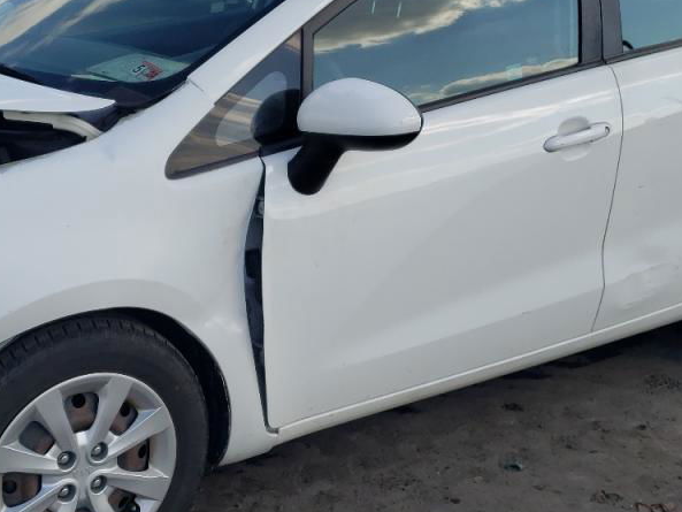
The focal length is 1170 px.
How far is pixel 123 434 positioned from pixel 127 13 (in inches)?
51.5

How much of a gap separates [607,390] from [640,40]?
1.29 meters

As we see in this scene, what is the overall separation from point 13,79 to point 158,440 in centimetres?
105

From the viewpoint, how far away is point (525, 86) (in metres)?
3.44

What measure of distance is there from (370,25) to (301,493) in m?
1.37

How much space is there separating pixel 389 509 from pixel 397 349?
508mm

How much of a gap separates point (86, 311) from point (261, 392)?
1.91 ft

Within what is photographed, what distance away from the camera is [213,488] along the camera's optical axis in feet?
11.5

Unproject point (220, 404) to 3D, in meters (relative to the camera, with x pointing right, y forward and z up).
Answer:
(-0.31, 3.01, -0.38)

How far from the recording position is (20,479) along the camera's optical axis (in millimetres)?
2706

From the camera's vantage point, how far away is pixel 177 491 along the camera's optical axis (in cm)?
296

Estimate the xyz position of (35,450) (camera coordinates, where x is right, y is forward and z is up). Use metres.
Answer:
(-0.71, 2.69, -0.45)

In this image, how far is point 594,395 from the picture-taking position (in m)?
4.26

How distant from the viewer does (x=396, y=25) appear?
3.24 metres

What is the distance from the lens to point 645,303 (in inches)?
154

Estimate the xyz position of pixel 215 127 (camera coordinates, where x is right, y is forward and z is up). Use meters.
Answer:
(-0.31, 2.89, 0.32)

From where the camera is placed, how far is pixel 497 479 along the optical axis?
3.64 metres

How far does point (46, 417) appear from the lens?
2648 mm
